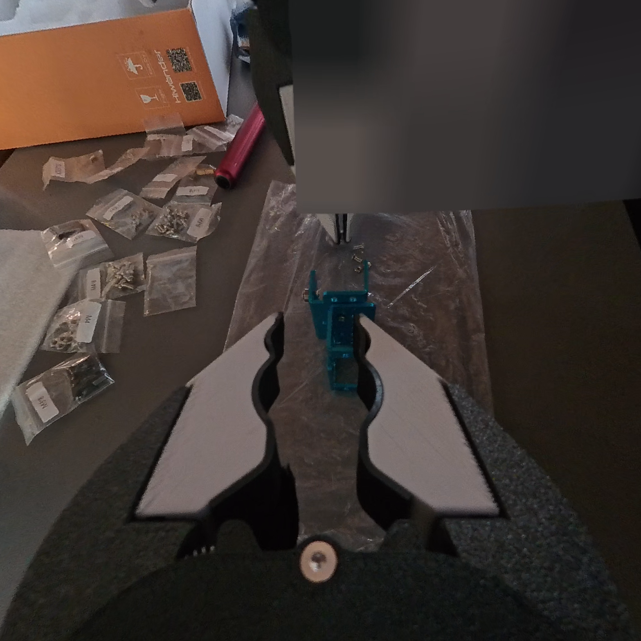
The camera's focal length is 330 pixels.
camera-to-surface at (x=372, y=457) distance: 70 mm.
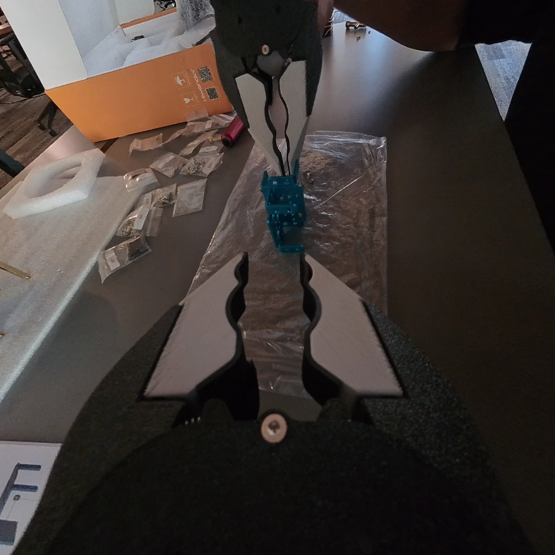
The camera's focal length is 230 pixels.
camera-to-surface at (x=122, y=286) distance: 244 mm.
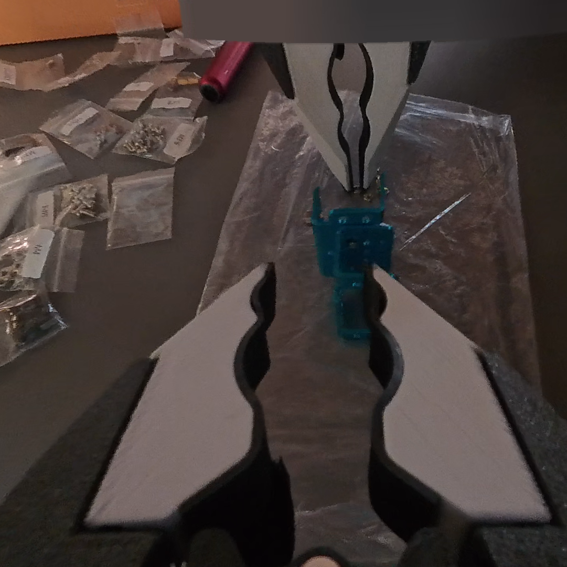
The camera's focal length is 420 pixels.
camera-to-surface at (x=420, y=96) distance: 296 mm.
